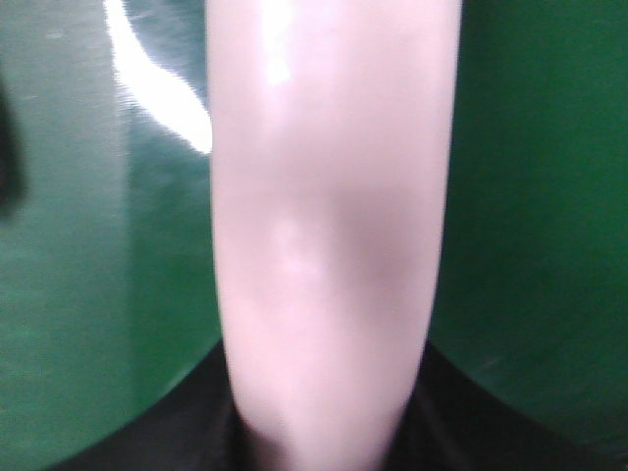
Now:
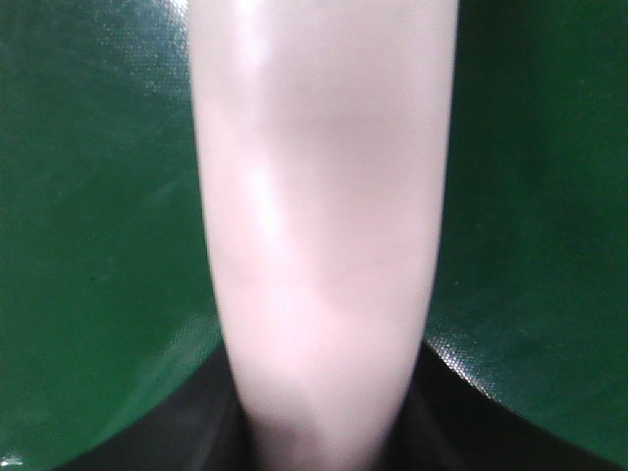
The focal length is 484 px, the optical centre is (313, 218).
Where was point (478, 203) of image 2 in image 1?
[503, 180]
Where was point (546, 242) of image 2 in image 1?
[548, 203]
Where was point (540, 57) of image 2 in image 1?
[532, 85]
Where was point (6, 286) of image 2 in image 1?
[155, 271]
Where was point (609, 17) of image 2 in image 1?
[571, 60]
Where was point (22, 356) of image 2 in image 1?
[158, 332]
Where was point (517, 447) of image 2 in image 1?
on the gripper
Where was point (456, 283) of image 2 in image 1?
[492, 237]
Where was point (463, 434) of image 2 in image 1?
on the gripper
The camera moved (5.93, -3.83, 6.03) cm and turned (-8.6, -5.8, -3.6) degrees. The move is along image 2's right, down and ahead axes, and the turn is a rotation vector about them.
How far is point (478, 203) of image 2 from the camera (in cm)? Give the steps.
Match in image 1: (503, 180)
Lens distortion: small
Corrected for the turn = (503, 180) rotated by (8.6, 5.8, 3.6) degrees = (572, 116)
Parallax in x = 572 − 478 = 94 px
Pixels from centre = 572 − 313 = 259 px
Depth = (focal length × move right − pixels from centre × move ahead) / parallax = (484 × 5.93 − 259 × 6.03) / 94 = (2870.12 − 1561.77) / 94 = 1308.35 / 94 = 13.9 cm
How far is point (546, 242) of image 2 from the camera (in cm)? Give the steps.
Match in image 1: (548, 203)
Lens distortion: small
Corrected for the turn = (548, 203) rotated by (8.6, 5.8, 3.6) degrees = (619, 144)
Parallax in y = 144 − 242 = -98 px
Pixels from centre = 144 − 218 = -74 px
Depth = (focal length × move down − pixels from centre × move ahead) / parallax = (484 × (-3.83) − (-74) × 6.03) / (-98) = (-1853.72 − (-446.22)) / (-98) = -1407.5 / (-98) = 14.4 cm
